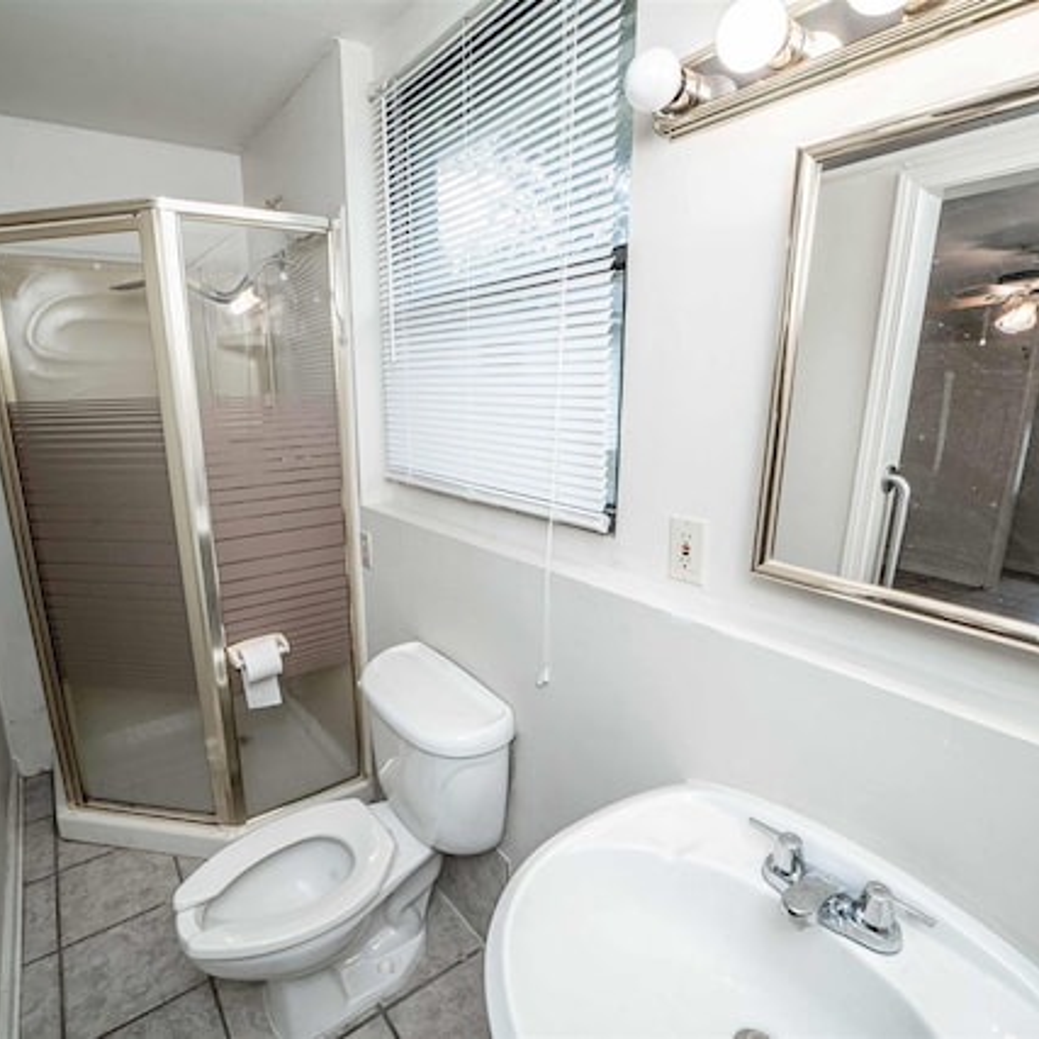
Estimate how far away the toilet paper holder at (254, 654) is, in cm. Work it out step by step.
Edges: (228, 663), (291, 646)
Physical size ≈ 19.1 cm
Apparent size = sqrt((291 - 228)^2 + (663 - 646)^2) = 65 px
Focal length ≈ 580 px
Distance from the camera = focal length * physical size / apparent size = 580 * 19.1 / 65 = 170.4 cm
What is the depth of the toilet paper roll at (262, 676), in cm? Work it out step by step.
Edges: (259, 635), (259, 710)
Physical size ≈ 22.4 cm
Apparent size = 710 - 635 = 75 px
Distance from the camera = focal length * physical size / apparent size = 580 * 22.4 / 75 = 173.2 cm
